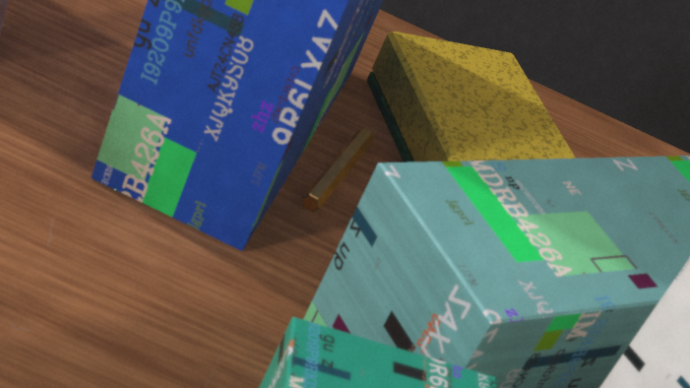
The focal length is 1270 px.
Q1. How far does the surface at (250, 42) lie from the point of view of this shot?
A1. Around 16.7 inches.

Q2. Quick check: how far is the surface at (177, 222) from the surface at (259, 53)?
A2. Around 3.1 inches.

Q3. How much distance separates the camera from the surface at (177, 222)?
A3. Around 18.5 inches.

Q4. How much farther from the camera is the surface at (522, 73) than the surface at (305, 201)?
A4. Around 3.7 inches.

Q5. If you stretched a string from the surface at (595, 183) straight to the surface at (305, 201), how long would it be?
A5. Around 4.8 inches.

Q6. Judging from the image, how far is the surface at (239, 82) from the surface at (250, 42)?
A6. Around 0.6 inches.

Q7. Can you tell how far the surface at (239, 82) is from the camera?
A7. Around 17.1 inches.

